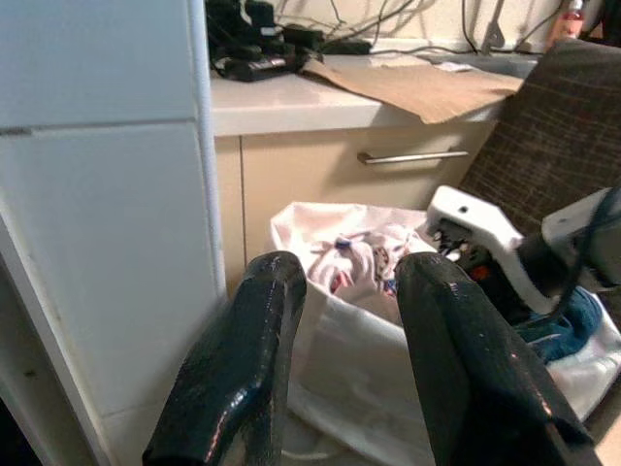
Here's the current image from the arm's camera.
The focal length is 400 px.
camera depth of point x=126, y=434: 38.2 centimetres
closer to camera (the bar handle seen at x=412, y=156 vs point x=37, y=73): Point x=37, y=73
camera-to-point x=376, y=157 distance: 60.8 centimetres
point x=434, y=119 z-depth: 54.5 centimetres
